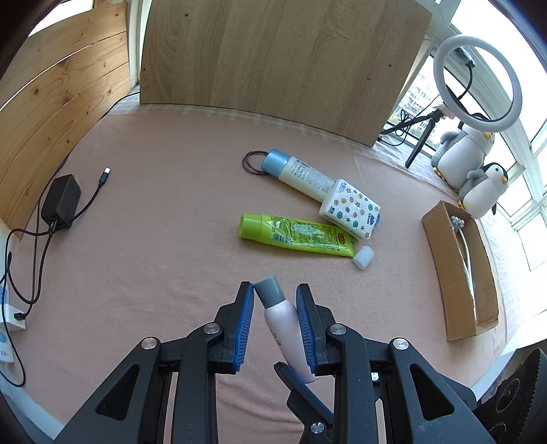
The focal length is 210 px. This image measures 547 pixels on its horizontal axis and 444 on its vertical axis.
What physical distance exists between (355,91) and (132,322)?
0.511 m

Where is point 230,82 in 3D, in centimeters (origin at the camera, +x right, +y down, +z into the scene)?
(-8.3, -28.8, 32.3)

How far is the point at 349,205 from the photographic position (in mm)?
248

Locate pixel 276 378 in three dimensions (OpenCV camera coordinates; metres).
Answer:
(0.001, 0.141, 0.168)

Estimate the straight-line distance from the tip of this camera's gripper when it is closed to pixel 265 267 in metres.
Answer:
0.095

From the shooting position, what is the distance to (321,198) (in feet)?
0.907

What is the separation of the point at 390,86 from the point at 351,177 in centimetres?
23.6

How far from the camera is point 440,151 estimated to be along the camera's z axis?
1.589 ft

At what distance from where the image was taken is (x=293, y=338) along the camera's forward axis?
11.0 cm

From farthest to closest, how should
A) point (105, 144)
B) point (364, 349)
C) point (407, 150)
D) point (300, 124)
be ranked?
point (407, 150) > point (300, 124) > point (105, 144) > point (364, 349)

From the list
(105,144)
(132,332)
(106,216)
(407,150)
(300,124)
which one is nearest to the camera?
(132,332)

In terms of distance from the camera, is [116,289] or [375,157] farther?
[375,157]

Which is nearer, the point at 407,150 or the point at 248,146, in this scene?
the point at 248,146

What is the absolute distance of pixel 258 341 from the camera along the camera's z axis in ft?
0.604

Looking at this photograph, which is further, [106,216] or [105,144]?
[105,144]

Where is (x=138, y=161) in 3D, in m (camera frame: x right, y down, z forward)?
(-0.200, -0.105, 0.251)

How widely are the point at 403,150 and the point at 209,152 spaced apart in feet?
1.737

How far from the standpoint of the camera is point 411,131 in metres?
0.518

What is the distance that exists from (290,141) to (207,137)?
5.70 inches

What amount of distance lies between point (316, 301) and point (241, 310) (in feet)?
0.487

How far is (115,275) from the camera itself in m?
0.174

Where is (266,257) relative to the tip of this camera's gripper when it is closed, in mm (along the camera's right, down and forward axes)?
(-8, -7, 101)

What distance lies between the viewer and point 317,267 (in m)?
0.240

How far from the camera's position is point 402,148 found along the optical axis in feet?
1.639

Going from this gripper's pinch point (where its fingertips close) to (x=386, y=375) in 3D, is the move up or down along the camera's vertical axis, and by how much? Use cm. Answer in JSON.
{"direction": "down", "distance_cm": 2.0}

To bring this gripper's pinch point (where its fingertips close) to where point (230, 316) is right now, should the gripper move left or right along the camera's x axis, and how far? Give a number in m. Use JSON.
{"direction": "left", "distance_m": 0.019}

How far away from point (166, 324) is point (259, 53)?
1.430ft
